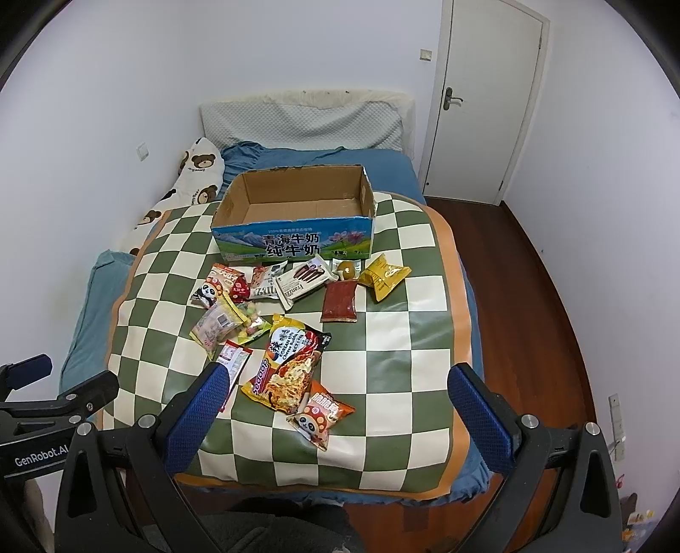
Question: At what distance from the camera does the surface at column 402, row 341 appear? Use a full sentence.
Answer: The picture puts the surface at column 402, row 341 at a depth of 43.6 cm.

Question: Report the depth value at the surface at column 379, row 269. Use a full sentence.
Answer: In camera coordinates, the surface at column 379, row 269 has a depth of 49.4 cm.

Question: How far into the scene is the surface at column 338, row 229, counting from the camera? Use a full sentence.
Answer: Seen from the camera, the surface at column 338, row 229 lies at a depth of 48.5 cm.

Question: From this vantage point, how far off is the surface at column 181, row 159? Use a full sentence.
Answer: The surface at column 181, row 159 lies at roughly 130.5 cm from the camera.

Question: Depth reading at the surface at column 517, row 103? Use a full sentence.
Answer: The distance from the camera to the surface at column 517, row 103 is 124.0 cm.

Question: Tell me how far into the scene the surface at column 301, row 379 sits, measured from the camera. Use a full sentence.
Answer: Measured from the camera, the surface at column 301, row 379 is 41.1 cm away.

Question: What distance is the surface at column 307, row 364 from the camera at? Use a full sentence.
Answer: The depth of the surface at column 307, row 364 is 42.4 cm.

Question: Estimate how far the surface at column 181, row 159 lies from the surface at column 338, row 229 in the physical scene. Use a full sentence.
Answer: The direct distance between the surface at column 338, row 229 and the surface at column 181, row 159 works out to 146.8 cm.

